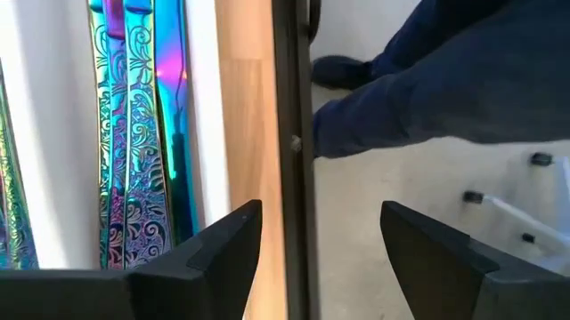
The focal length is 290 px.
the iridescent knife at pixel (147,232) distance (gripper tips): 0.07m.
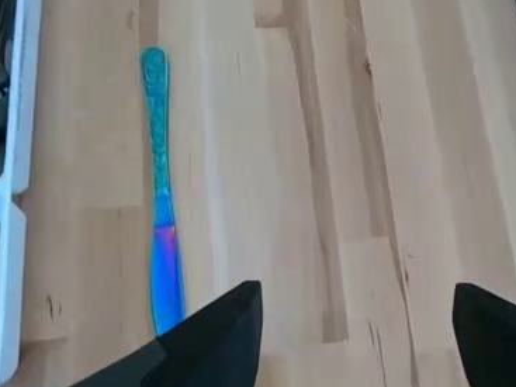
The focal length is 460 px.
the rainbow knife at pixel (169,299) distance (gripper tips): 0.22m.
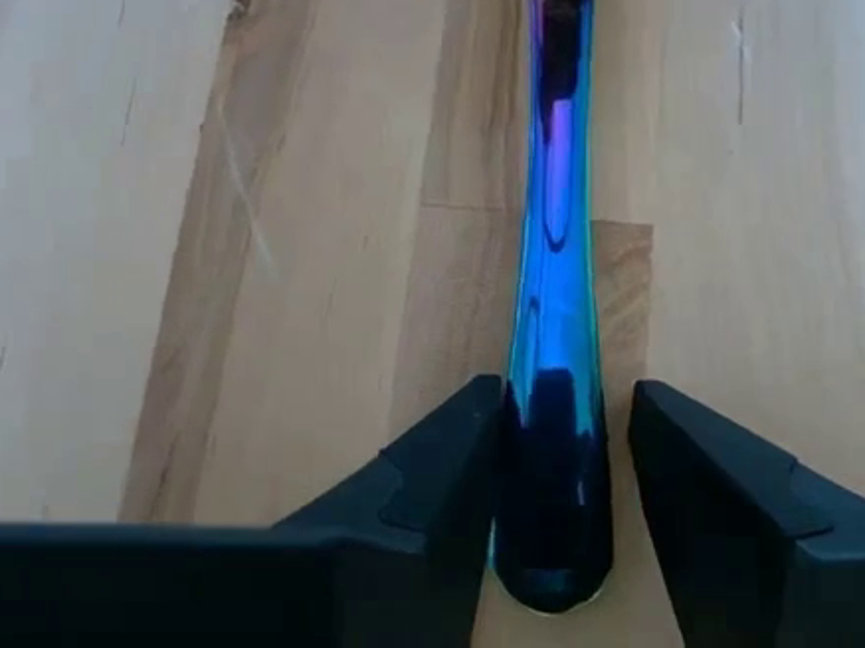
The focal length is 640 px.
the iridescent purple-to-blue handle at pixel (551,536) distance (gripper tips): 0.02m.
